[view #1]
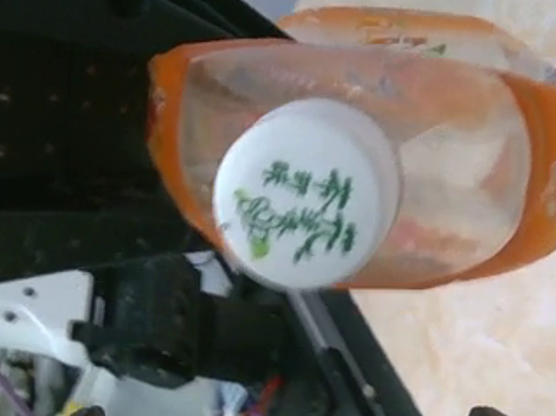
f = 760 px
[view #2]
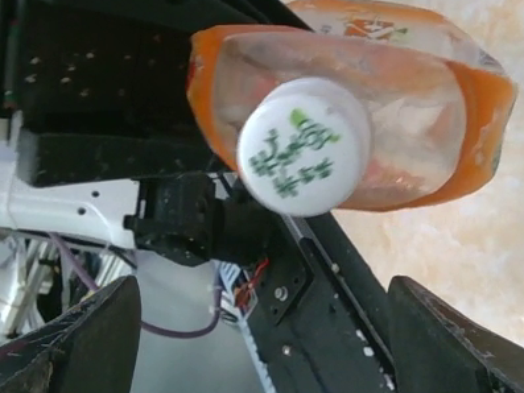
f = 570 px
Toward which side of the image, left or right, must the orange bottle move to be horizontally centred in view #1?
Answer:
left
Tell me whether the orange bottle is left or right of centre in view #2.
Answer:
right
